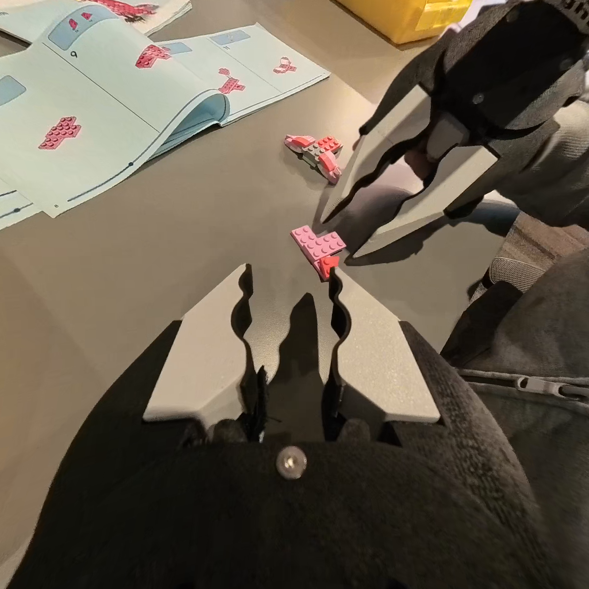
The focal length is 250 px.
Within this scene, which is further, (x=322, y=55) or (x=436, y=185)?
(x=322, y=55)

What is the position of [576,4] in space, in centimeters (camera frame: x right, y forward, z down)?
(13.8, 12.1, -14.2)

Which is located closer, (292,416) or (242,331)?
(242,331)

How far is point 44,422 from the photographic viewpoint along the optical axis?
0.373 ft

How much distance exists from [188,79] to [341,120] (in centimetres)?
16.7

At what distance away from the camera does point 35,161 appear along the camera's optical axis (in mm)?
167

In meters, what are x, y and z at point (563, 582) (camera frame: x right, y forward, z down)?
(0.103, 0.094, 0.110)

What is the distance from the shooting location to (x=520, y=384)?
13.7 centimetres

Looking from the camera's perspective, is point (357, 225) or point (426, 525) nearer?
point (426, 525)

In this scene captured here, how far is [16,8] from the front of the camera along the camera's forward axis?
22.0 centimetres

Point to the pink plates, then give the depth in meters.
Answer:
(315,244), 0.190 meters

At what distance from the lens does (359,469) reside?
49 mm

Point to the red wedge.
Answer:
[328, 266]

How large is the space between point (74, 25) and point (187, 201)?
6.39 inches

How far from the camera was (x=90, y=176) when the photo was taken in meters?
0.173

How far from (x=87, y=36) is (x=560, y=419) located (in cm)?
39.3

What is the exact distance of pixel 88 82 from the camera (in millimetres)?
187

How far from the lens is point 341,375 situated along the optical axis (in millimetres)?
73

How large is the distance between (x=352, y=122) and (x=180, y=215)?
23.4 cm
